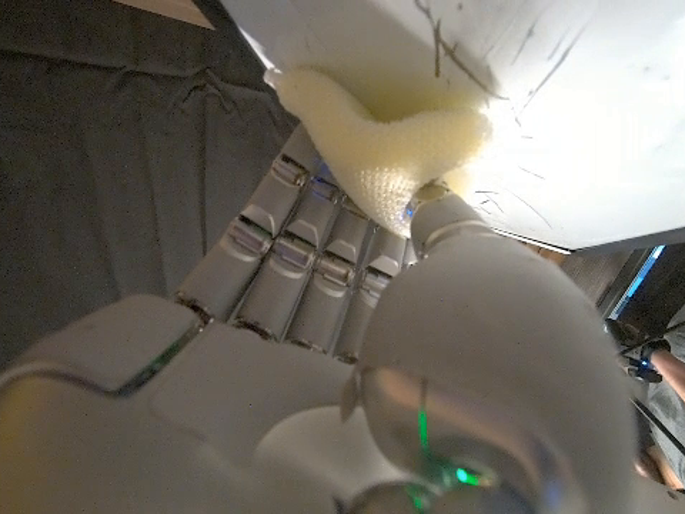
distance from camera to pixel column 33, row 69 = 17.1 inches
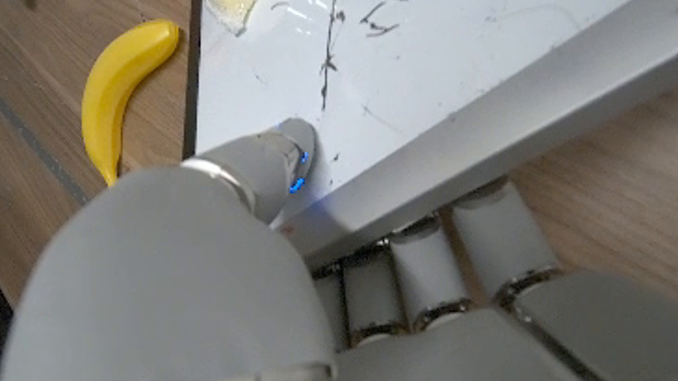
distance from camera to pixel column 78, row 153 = 17.5 inches
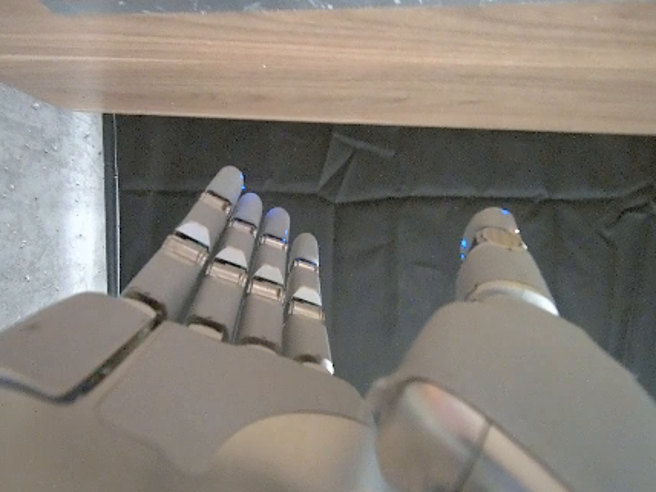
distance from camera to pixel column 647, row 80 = 13.5 inches
